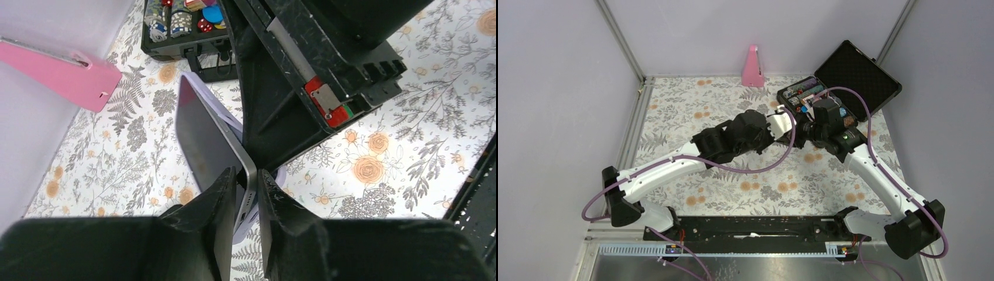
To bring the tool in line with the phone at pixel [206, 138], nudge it left.
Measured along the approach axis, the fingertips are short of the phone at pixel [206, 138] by four centimetres.
